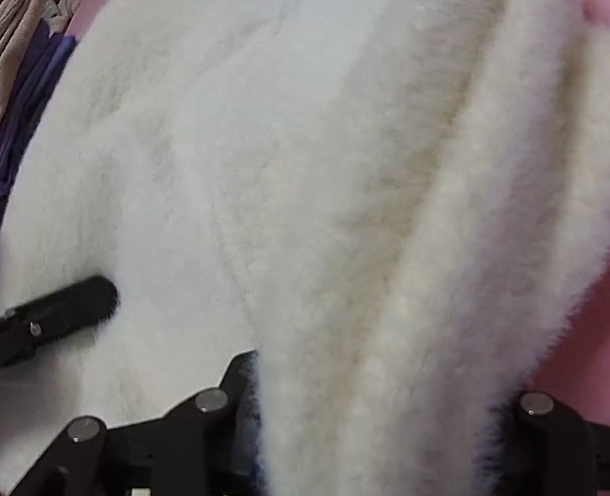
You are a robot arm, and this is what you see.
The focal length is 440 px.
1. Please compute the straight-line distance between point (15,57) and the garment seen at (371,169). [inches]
23.1
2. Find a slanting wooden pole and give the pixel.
slanting wooden pole not visible
